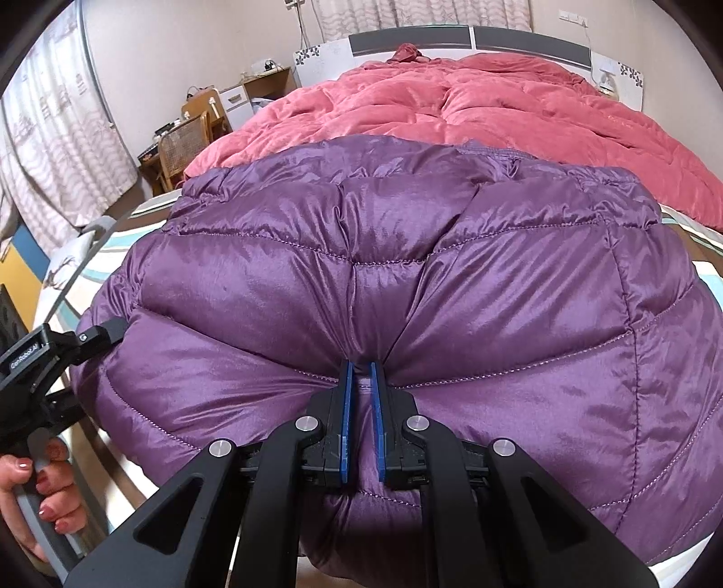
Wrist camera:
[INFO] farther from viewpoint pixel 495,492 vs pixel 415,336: pixel 415,336
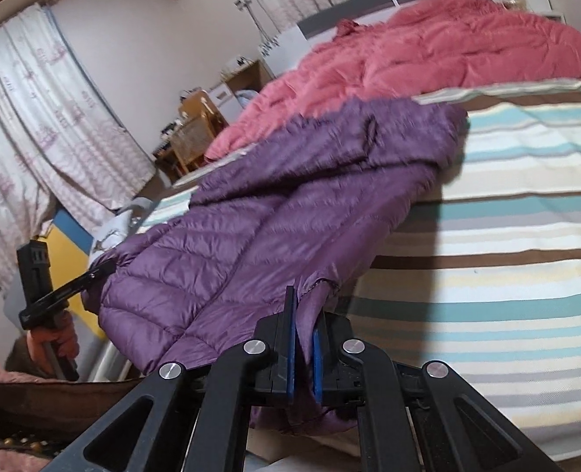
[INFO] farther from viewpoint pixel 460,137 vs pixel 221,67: pixel 221,67
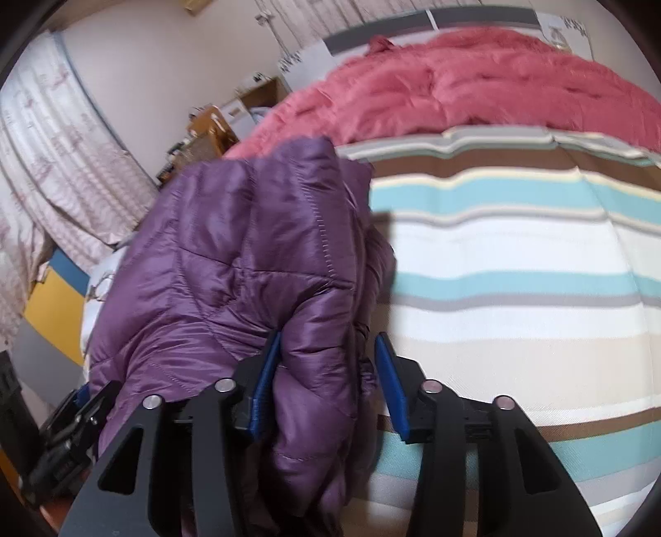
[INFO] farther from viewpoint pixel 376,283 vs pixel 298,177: pixel 376,283
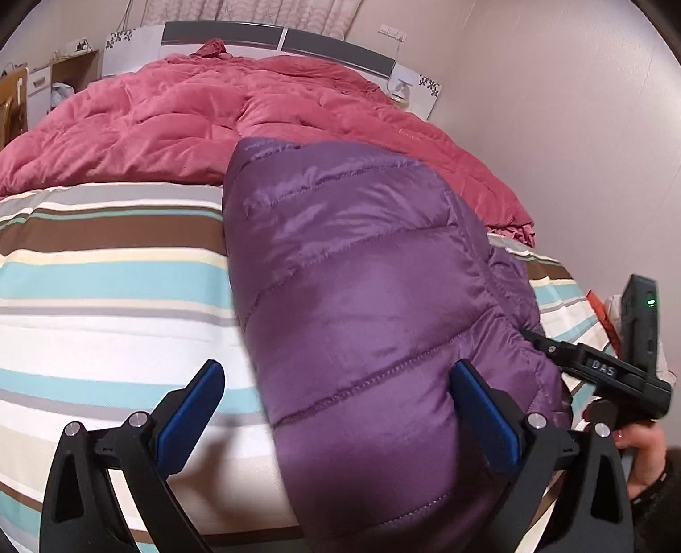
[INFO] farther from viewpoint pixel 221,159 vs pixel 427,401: pixel 221,159
